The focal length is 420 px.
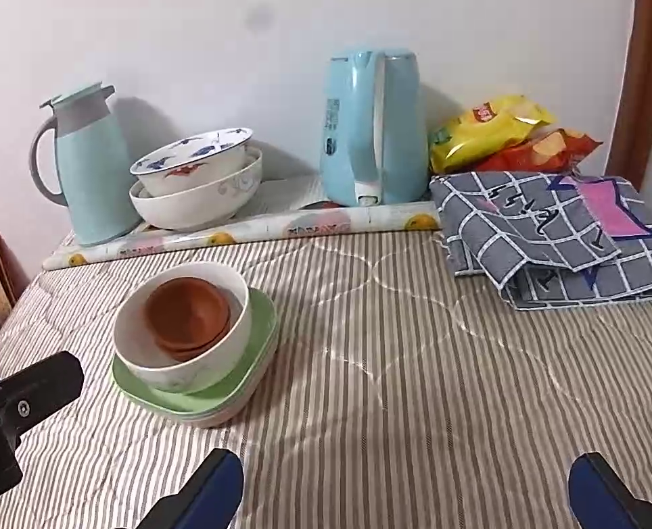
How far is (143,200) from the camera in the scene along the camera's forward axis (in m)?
0.498

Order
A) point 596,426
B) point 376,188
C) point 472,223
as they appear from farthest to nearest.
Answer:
1. point 376,188
2. point 472,223
3. point 596,426

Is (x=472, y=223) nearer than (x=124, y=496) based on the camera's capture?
No

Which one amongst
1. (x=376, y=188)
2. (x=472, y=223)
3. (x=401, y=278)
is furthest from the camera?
(x=376, y=188)

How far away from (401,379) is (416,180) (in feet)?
0.947

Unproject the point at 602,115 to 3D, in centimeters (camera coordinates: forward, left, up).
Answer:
(56.9, -44.9, 28.2)

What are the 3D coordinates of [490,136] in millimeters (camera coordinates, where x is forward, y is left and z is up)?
(513, -211, 180)

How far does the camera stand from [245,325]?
0.318 metres

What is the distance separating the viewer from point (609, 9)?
1.508 ft

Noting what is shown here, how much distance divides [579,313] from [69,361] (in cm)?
41.9

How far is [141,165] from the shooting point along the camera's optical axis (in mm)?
569

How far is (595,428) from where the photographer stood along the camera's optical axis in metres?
0.258

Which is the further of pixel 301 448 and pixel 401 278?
pixel 401 278

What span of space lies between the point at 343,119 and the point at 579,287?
1.091 feet

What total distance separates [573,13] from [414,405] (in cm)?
62.2

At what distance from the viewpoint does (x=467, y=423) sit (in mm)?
285

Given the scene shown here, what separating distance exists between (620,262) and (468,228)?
0.183m

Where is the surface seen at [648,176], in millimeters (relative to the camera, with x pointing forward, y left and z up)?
(546, -532, 180)

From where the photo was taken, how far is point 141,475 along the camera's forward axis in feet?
0.937

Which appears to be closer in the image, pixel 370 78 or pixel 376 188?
pixel 370 78

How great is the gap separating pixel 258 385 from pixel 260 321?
5.5 cm

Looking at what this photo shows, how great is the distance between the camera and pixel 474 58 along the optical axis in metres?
0.554

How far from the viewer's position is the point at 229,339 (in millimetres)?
302
